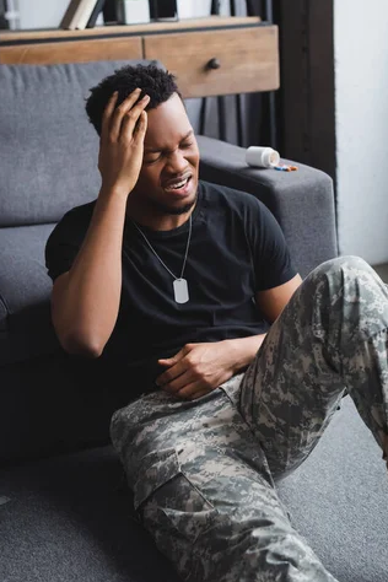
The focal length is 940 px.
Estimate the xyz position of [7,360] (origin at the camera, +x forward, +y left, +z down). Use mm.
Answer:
(1980, 390, 146)

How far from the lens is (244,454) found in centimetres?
160

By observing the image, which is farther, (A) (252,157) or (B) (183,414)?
(A) (252,157)

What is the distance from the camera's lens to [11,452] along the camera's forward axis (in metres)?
2.05

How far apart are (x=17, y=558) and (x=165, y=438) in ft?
1.24

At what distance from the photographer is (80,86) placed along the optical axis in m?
2.55

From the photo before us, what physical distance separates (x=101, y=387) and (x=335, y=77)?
62.0 inches

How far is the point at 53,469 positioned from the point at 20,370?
0.23m

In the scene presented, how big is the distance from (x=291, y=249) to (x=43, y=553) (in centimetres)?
95

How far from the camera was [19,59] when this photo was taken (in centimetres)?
284

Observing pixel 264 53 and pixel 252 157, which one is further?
pixel 264 53

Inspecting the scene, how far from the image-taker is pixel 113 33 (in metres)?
2.97

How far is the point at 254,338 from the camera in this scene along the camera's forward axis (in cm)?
179

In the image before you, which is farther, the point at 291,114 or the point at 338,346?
the point at 291,114

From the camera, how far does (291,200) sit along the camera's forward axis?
226 centimetres

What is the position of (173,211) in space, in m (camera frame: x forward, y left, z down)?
(1.74, 0.04, -0.15)

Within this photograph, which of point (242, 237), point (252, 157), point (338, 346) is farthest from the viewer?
point (252, 157)

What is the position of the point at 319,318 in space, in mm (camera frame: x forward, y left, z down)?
(1495, -200, 44)

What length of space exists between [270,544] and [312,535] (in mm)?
392

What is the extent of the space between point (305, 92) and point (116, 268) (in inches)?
73.2

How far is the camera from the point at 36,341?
1.99 metres

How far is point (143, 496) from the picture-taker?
1.60m

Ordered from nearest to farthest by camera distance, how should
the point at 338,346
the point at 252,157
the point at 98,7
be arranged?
the point at 338,346 → the point at 252,157 → the point at 98,7
